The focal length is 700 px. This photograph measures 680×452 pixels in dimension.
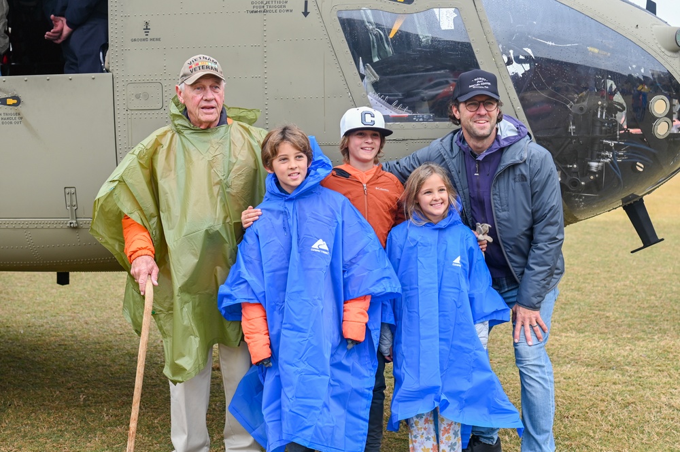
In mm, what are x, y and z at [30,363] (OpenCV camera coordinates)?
(-2686, 1191, 6066)

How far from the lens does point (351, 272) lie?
323 cm

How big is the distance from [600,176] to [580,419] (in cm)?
171

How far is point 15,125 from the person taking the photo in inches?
159

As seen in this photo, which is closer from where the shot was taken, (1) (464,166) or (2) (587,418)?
(1) (464,166)

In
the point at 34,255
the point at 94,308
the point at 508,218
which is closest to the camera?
the point at 508,218

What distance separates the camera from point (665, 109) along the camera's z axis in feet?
12.7

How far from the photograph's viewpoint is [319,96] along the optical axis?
3.86 m

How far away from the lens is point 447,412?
327 cm

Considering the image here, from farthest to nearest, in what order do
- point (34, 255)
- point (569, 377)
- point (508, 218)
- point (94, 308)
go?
point (94, 308), point (569, 377), point (34, 255), point (508, 218)

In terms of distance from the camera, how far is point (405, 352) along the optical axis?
3.31 m

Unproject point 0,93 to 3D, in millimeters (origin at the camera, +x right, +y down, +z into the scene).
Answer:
(-1960, -765, 4035)

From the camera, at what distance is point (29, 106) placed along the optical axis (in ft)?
13.2

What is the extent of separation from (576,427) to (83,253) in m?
3.27

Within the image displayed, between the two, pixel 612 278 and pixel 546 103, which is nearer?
pixel 546 103

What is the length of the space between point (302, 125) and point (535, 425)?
2.01 meters

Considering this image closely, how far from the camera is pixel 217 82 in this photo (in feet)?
11.5

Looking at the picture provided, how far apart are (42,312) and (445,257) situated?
6.39 m

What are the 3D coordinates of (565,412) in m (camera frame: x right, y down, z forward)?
(1.53, 1.27, 4.75)

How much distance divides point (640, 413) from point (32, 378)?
4582 millimetres

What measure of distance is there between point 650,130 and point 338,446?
2.42m

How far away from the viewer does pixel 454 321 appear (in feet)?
10.8

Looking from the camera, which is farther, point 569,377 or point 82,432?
point 569,377
